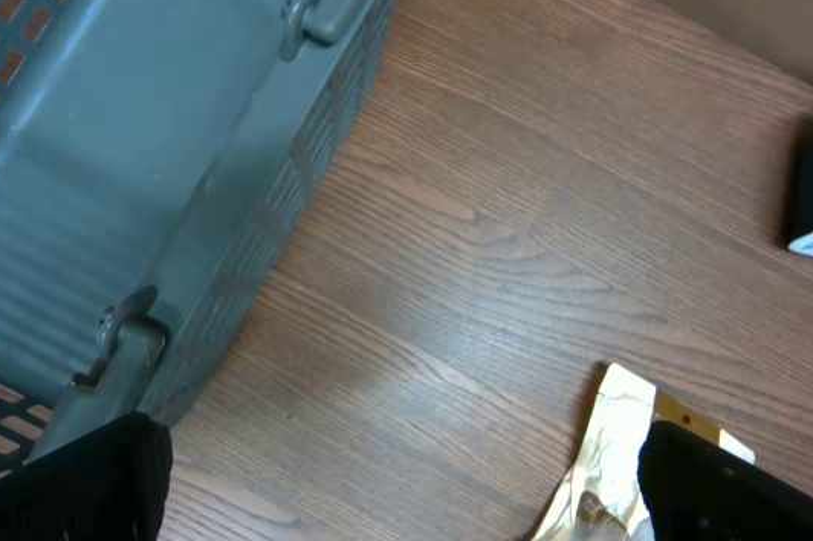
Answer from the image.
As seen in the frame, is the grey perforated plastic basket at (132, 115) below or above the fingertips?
In the frame, the grey perforated plastic basket at (132, 115) is above the fingertips.
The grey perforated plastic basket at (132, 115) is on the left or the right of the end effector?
Confirmed: left.
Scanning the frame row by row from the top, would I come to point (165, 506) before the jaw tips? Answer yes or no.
No.
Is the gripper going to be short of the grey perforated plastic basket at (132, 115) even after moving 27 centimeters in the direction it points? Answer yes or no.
yes
